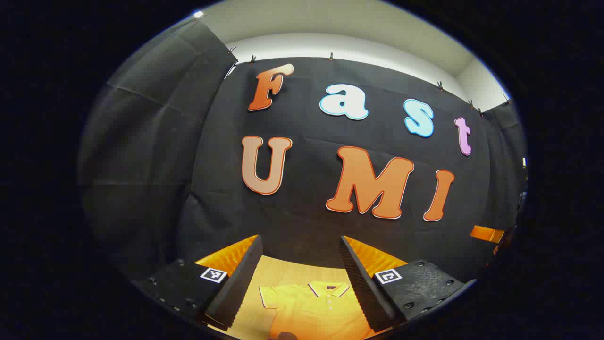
From the look of it, the light wooden table at x=288, y=271 is 23.5 inches from the camera.
Relative to the camera, the spot at pixel x=367, y=140 sits at a depth of 23.7 inches.
From where the picture was taken, the spot at pixel x=384, y=188 is about 22.5 inches away.
The image puts the spot at pixel x=401, y=92 at a depth of 21.0 inches.
Behind the spot at pixel x=398, y=200, at a greater camera distance, sits the spot at pixel x=229, y=219, by 6.8 inches.
The Euclidean distance from the spot at pixel x=401, y=92 to the light wooden table at x=288, y=271 measures 45.8 inches.
